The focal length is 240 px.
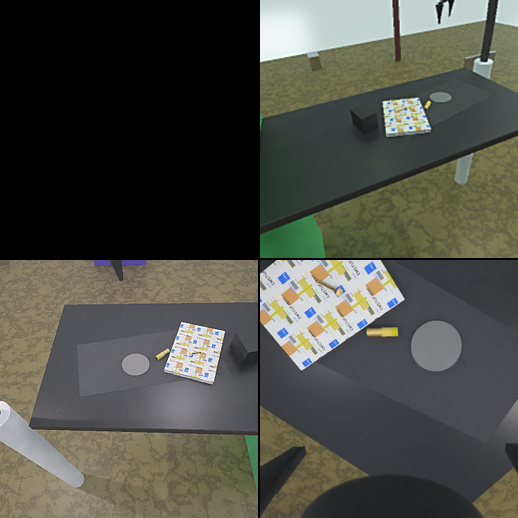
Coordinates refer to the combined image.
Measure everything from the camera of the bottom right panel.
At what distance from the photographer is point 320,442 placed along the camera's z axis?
19.51 inches

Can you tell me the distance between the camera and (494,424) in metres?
0.43

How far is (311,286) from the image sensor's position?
1.254 ft

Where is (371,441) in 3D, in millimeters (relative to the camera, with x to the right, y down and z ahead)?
(-34, 104, 481)

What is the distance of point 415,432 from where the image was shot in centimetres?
46.2

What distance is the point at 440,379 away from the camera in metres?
0.42

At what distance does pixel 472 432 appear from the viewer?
446 mm

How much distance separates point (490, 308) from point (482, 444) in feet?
0.83

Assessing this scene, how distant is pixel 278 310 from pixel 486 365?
0.35 meters

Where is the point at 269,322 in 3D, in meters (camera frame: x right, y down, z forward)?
(-0.186, -0.105, 0.411)

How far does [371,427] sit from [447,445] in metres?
0.15

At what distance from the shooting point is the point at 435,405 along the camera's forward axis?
43.7cm

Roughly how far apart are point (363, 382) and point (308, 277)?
182mm

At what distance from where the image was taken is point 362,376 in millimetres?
435
